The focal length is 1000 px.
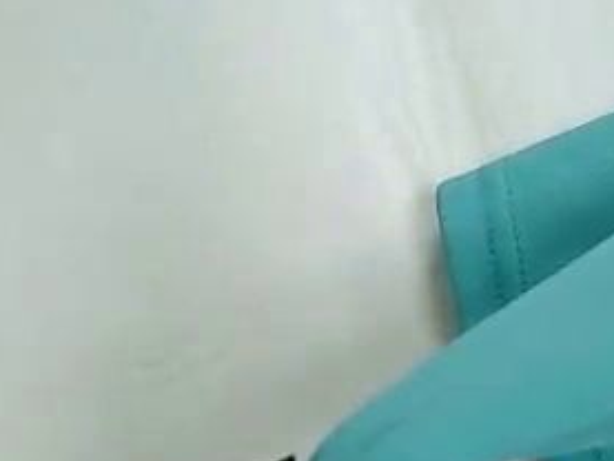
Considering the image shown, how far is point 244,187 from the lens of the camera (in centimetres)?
30.0

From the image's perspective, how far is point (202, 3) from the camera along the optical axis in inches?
12.80

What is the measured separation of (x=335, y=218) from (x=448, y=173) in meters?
0.035

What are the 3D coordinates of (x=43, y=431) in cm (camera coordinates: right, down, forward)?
(-8.4, 6.4, 32.0)

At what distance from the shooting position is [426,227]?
0.266 m

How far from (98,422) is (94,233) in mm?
60

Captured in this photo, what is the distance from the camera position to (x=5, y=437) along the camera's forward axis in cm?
32.8

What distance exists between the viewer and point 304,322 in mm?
279

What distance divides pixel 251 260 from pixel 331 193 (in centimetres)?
3.1

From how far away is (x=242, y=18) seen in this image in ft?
1.035

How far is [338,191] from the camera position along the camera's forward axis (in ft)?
0.928

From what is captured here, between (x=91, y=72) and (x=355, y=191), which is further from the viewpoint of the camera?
(x=91, y=72)

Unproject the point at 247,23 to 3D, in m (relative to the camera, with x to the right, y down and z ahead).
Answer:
(-0.018, -0.062, 0.314)

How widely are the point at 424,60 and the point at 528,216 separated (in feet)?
0.204

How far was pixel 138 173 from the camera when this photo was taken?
32.2 cm

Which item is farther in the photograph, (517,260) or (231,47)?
(231,47)

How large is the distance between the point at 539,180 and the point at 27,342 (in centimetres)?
17.9

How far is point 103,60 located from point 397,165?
11.8cm

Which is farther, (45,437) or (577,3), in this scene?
(45,437)

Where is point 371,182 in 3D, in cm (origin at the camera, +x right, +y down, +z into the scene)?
(1.8, -1.3, 27.8)

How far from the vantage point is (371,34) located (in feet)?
0.952
